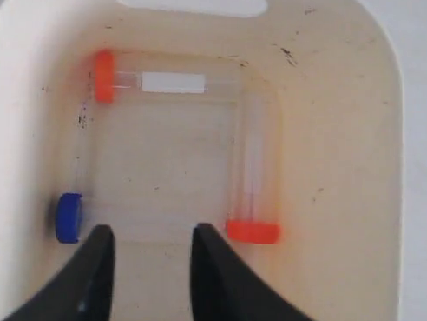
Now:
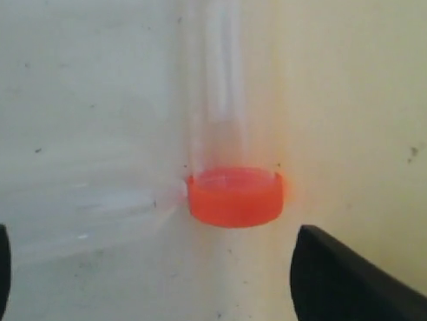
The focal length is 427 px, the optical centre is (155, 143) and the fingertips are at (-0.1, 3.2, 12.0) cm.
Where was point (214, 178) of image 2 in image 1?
[240, 218]
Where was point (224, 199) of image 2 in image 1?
[241, 226]
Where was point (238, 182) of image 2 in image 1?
[253, 221]
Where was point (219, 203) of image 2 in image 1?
[238, 228]
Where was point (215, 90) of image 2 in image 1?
[247, 176]
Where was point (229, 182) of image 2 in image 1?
[248, 221]
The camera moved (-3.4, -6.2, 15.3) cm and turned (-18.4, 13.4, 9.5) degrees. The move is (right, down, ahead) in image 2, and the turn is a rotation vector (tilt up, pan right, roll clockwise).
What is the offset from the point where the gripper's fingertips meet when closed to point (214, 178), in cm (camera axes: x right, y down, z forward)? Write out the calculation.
Same point in image 1: (240, 218)
Lens distortion: small
Corrected for the turn = (240, 218) rotated by (18.4, -13.4, -9.5) degrees = (138, 73)
Disparity in y = 73 - 178 = -105 px
Pixels from centre = 73 - 143 = -70 px
Depth = (focal length * move down - pixels from centre * move ahead) / disparity = (427 * (-6.2) - (-70) * 15.3) / (-105) = (-2647.4 - (-1071)) / (-105) = -1576.4 / (-105) = 15.0 cm
Right of the camera = (x - centre x) * depth / focal length = (214 - 155) * 15.0 / 427 = 2.1 cm
Down from the camera = (y - centre y) * depth / focal length = (178 - 143) * 15.0 / 427 = 1.2 cm
From the fingertips = (right, down, depth) - fingertips = (2.1, 1.2, 15.0) - (-0.1, 3.2, 12.0) = (2.2, -2.0, 3.0) cm
Would closing now pinch that exact spot? no
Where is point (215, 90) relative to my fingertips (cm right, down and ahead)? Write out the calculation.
Same point in image 1: (247, 176)
Lens distortion: small
Corrected for the turn = (247, 176) rotated by (18.4, -13.4, -9.5) degrees = (139, 30)
Disparity in x = 139 - 215 = -76 px
Pixels from centre = 139 - 155 = -16 px
Depth = (focal length * move right - pixels from centre * move ahead) / disparity = (427 * (-3.4) - (-16) * 15.3) / (-76) = (-1451.8 - (-244.8)) / (-76) = -1207 / (-76) = 15.9 cm
Right of the camera = (x - centre x) * depth / focal length = (215 - 155) * 15.9 / 427 = 2.2 cm
Down from the camera = (y - centre y) * depth / focal length = (90 - 143) * 15.9 / 427 = -2.0 cm
From the fingertips = (right, down, depth) - fingertips = (2.2, -2.0, 15.9) - (-0.1, 3.2, 12.0) = (2.3, -5.2, 3.9) cm
Would closing now pinch that exact spot? no
